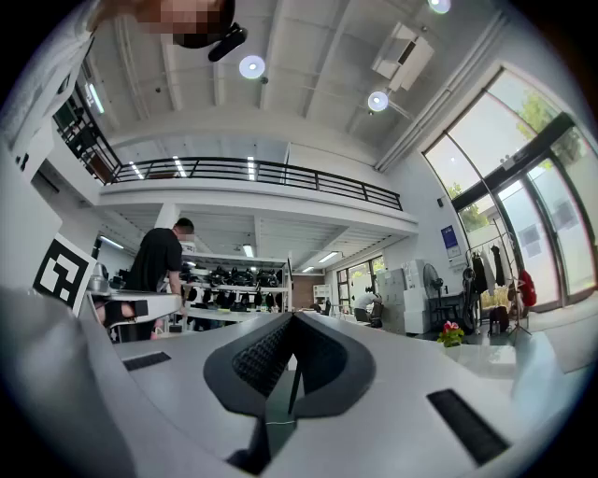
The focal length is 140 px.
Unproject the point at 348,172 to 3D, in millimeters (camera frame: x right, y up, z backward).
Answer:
(1539, 2031, -3594)

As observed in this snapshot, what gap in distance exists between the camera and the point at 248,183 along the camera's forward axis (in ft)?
7.09

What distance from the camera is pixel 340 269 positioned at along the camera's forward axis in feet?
20.11

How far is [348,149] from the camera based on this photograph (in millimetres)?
3693

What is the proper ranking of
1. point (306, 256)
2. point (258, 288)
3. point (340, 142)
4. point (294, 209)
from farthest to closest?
point (306, 256)
point (340, 142)
point (294, 209)
point (258, 288)

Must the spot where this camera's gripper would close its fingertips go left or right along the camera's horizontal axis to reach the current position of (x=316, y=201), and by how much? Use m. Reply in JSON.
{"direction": "right", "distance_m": 0.399}

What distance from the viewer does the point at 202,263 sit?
2347mm

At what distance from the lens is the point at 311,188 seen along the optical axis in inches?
113.34

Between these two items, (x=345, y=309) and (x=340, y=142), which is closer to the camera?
(x=340, y=142)

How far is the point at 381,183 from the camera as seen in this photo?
12.435 ft

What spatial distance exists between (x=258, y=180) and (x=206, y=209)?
113.2 cm

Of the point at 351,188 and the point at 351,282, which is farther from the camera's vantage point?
the point at 351,282

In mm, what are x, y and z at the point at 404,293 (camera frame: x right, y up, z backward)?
(2633, -1186, -2801)

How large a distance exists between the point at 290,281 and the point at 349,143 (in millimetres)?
4536

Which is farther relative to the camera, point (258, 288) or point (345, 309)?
point (345, 309)

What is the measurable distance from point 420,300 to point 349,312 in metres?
3.73

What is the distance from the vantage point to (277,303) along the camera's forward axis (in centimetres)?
239.4

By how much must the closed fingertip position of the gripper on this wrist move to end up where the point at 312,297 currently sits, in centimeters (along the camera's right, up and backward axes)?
(87.1, -246.7, -634.5)

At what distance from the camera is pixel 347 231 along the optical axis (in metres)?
3.10

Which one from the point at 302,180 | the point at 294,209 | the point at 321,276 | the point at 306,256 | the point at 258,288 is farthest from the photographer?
the point at 321,276

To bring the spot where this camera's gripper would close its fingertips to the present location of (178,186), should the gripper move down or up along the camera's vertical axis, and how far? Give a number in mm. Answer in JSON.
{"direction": "up", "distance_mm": 1016}

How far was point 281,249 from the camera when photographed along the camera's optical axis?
4621 mm

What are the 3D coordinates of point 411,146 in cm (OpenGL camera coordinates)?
(343.5, 288.1, -294.7)

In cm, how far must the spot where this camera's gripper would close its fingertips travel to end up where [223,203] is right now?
236.2

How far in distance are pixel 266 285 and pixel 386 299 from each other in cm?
333.0

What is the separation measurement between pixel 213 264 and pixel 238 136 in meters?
4.55

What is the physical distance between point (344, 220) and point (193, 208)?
2670 millimetres
